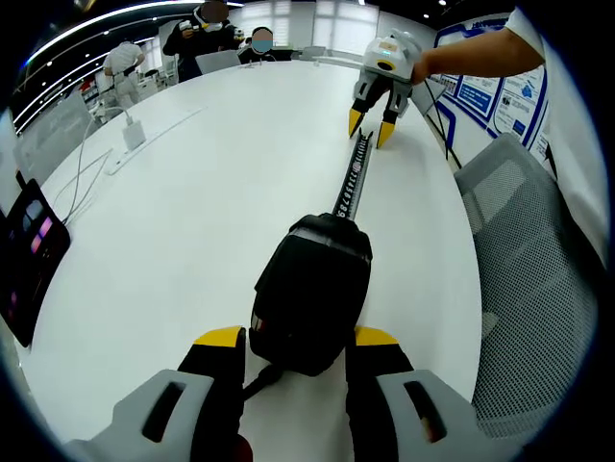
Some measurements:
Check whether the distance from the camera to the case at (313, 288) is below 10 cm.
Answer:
yes
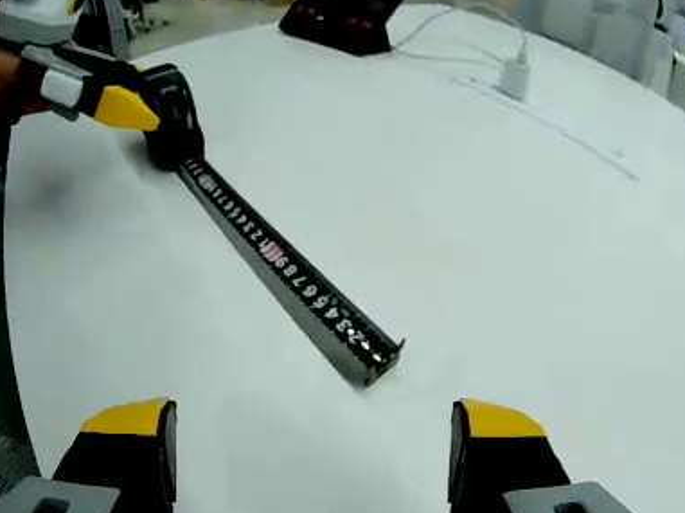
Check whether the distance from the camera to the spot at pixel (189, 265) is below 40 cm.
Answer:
yes
